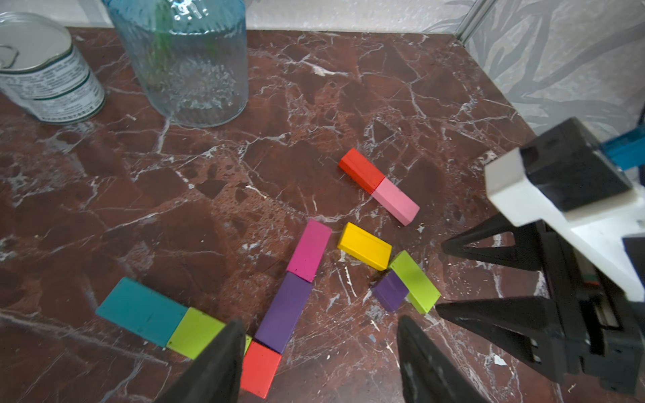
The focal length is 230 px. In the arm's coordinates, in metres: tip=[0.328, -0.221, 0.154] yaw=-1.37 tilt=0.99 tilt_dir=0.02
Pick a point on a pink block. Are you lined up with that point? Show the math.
Pink block: at (307, 255)
Going straight down, the gripper lands at: (284, 331)
Error right in the picture ≈ 0.020 m
Error up in the picture ≈ 0.065 m
Picture right, in the arm's axes = (cos(yaw), sin(yaw)) = (cos(-1.37), sin(-1.37)) = (0.199, -0.980)
Picture up, in the arm's axes = (-sin(yaw), cos(yaw)) = (0.980, 0.199)
Move = error right * picture right + error up * picture up = 0.020 * (0.199, -0.980) + 0.065 * (0.980, 0.199) = (0.068, -0.007) m
Goal = tip + move = (0.328, -0.221) + (0.068, -0.007) = (0.396, -0.228) m
Length of the move = sqrt(0.068^2 + (-0.007)^2) = 0.068 m
Lined up (within 0.02 m)? 0.068 >= 0.02, so no
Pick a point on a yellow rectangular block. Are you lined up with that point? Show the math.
Yellow rectangular block: at (373, 251)
Going straight down, the gripper lands at: (284, 331)
Error right in the picture ≈ 0.097 m
Error up in the picture ≈ 0.075 m
Picture right, in the arm's axes = (cos(yaw), sin(yaw)) = (cos(-1.37), sin(-1.37)) = (0.199, -0.980)
Picture up, in the arm's axes = (-sin(yaw), cos(yaw)) = (0.980, 0.199)
Move = error right * picture right + error up * picture up = 0.097 * (0.199, -0.980) + 0.075 * (0.980, 0.199) = (0.093, -0.080) m
Goal = tip + move = (0.328, -0.221) + (0.093, -0.080) = (0.421, -0.301) m
Length of the move = sqrt(0.093^2 + (-0.080)^2) = 0.123 m
Lined up (within 0.02 m)? 0.123 >= 0.02, so no
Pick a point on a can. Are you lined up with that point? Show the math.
Can: at (61, 101)
Going straight down, the gripper lands at: (284, 331)
Error right in the picture ≈ -0.239 m
Error up in the picture ≈ 0.190 m
Picture right, in the arm's axes = (cos(yaw), sin(yaw)) = (cos(-1.37), sin(-1.37)) = (0.199, -0.980)
Picture up, in the arm's axes = (-sin(yaw), cos(yaw)) = (0.980, 0.199)
Move = error right * picture right + error up * picture up = -0.239 * (0.199, -0.980) + 0.190 * (0.980, 0.199) = (0.139, 0.272) m
Goal = tip + move = (0.328, -0.221) + (0.139, 0.272) = (0.467, 0.051) m
Length of the move = sqrt(0.139^2 + 0.272^2) = 0.305 m
Lined up (within 0.02 m)? 0.305 >= 0.02, so no
